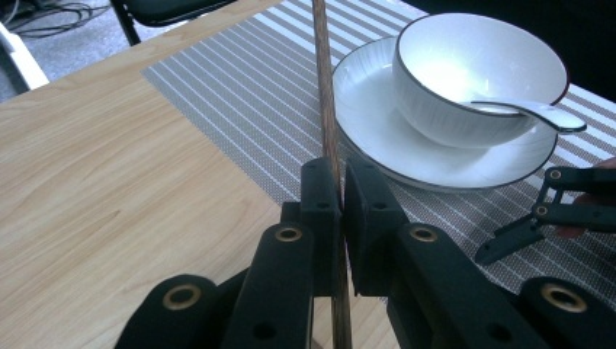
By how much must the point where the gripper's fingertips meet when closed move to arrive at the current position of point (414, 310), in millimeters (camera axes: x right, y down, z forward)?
(13, 21, -47)

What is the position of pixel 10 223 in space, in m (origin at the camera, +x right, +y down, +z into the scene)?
(-0.214, 0.035, 0.226)

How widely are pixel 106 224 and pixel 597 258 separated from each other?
33.9 cm

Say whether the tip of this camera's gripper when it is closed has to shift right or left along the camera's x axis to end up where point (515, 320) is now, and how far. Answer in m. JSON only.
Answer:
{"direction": "right", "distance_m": 0.023}

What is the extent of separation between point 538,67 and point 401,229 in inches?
8.86

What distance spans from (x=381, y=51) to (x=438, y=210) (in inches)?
6.46

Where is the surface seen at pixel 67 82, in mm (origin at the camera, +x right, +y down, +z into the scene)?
(-244, -94, 317)

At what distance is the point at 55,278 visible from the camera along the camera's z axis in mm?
203

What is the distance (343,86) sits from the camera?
0.281 meters

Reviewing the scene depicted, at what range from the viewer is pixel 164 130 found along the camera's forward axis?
0.278m

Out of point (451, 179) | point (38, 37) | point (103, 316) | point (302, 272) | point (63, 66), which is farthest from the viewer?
point (38, 37)

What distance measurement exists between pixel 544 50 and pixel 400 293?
242 mm

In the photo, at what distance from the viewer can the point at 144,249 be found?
0.703ft

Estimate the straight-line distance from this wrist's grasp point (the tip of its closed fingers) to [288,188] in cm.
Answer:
13.0

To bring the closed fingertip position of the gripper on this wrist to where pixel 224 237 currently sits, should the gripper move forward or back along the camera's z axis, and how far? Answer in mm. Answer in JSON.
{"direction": "forward", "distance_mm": 106}

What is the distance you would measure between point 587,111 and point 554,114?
0.588ft

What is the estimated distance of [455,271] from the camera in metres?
0.060

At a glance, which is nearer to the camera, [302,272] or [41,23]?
[302,272]

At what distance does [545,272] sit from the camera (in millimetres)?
204

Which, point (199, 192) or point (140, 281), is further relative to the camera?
point (199, 192)

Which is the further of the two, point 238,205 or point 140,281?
point 238,205

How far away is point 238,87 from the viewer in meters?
0.309

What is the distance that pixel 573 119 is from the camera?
0.535 ft

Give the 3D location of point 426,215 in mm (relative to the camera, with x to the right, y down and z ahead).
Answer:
(86, 30, 228)

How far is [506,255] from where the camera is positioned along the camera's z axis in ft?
0.643

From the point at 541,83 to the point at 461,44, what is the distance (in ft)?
0.221

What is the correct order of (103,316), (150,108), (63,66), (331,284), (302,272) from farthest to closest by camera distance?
(63,66) → (150,108) → (103,316) → (331,284) → (302,272)
